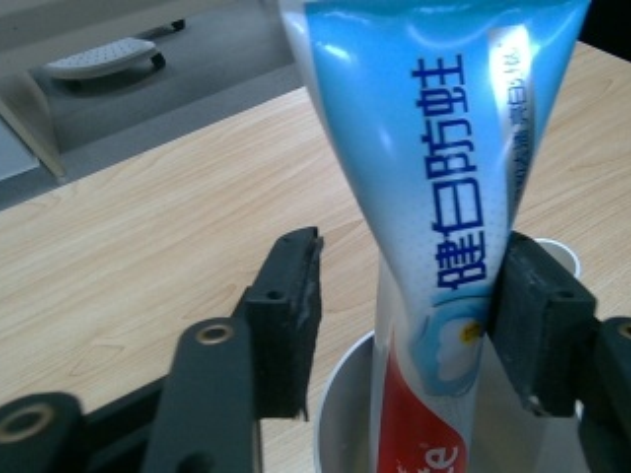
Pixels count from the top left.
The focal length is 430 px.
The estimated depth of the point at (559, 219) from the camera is 271 mm.
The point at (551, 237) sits 263 mm from the camera.
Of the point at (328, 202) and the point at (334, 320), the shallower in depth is the point at (334, 320).
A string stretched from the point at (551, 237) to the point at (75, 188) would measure 374 mm.
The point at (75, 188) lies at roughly 380 mm from the camera.
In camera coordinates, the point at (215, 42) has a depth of 1951 mm.
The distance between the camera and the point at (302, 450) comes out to 211 mm.
